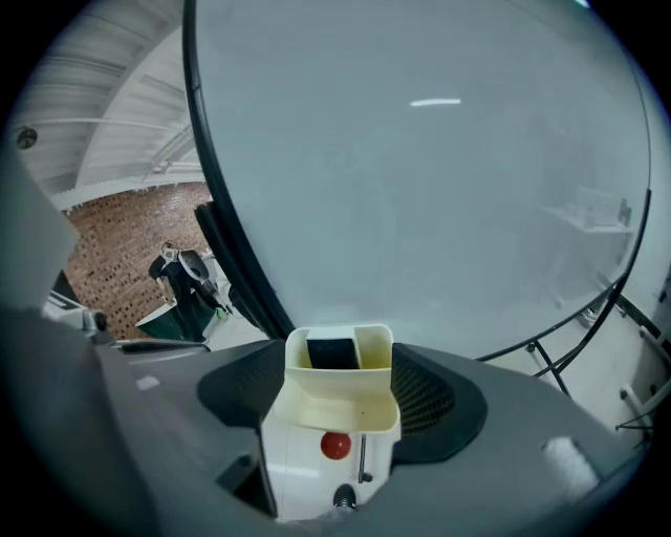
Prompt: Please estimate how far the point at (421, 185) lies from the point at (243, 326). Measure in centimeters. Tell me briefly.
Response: Around 241.6 centimeters.

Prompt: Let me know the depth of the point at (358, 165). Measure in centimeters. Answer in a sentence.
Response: It's about 9.1 centimeters away.

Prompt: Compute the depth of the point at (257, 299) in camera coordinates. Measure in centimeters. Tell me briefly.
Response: Depth: 15.2 centimeters.

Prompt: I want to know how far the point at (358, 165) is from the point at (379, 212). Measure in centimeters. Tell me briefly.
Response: About 3.5 centimeters, straight-line.

